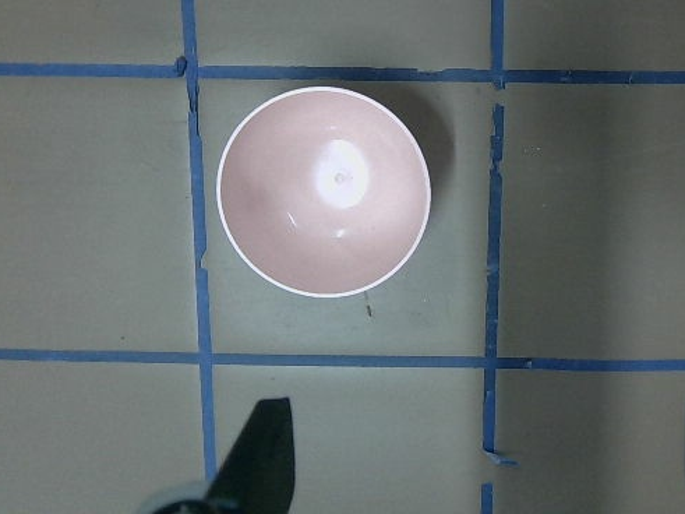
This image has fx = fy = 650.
Operator: The gripper needs to line up with the pink bowl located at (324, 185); what side-to-side move does that take?
Robot: 103 mm to the left
Operator: In the wrist-mounted camera's picture, how far above or below the tool's aim does the pink bowl appear?
Robot: 14 mm up
Operator: How far ahead of the fingertips, along the gripper's axis, is the pink bowl?
Robot: About 355 mm
